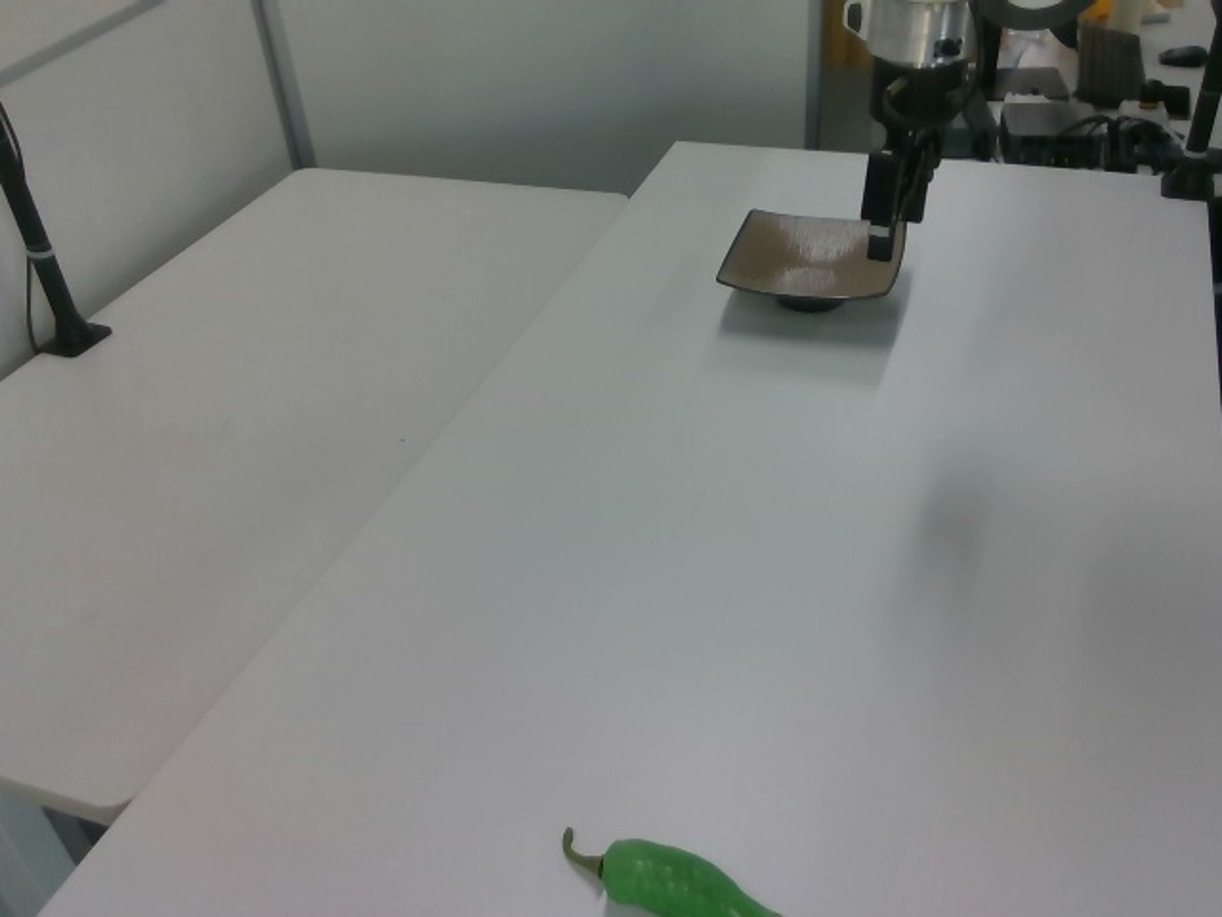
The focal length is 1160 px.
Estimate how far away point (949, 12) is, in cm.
91.7
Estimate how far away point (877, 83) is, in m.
0.981
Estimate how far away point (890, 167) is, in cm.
97.0
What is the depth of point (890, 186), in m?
0.976
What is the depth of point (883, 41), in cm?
94.9
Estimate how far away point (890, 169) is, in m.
0.970
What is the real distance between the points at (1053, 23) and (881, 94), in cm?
17.6
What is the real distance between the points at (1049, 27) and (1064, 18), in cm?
1.3
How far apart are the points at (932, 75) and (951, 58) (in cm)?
2.5
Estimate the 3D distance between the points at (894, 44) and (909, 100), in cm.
4.8
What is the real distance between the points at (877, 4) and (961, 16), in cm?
6.7
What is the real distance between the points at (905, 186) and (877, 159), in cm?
4.7
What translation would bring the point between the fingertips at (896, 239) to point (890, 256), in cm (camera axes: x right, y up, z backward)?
-1.5, -2.3, 4.2
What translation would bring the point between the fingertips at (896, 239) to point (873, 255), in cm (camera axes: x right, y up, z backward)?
-3.0, -2.1, 4.1
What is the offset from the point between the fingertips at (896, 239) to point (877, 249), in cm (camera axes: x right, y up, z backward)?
-2.8, -1.7, 4.5
